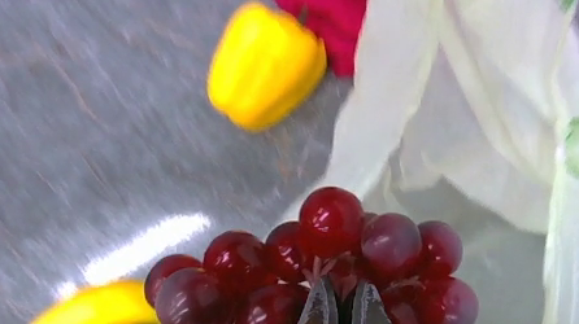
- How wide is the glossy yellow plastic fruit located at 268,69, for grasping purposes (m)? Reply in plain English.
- Maybe 0.076 m.
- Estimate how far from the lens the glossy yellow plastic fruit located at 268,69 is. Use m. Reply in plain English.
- Roughly 0.373 m from the viewpoint.
